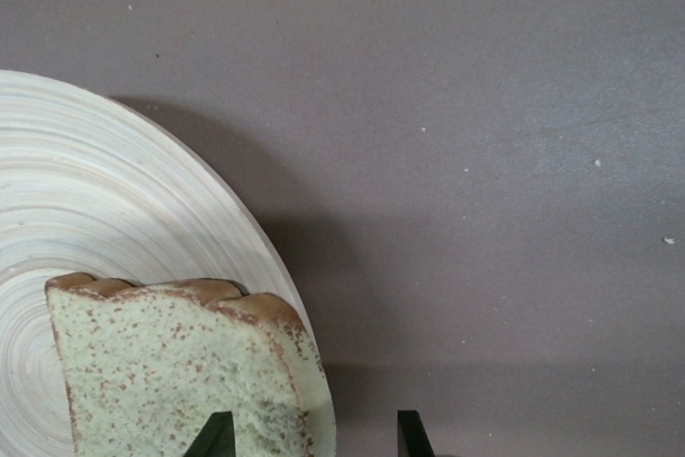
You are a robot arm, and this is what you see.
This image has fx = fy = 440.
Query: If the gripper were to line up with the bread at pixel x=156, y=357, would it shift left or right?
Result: Left.
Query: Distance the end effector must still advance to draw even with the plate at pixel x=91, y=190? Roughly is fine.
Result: 4 centimeters.
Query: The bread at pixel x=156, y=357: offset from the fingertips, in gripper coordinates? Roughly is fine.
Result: 7 centimeters left, 2 centimeters up and 3 centimeters forward.
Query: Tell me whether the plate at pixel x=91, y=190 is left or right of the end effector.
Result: Left.
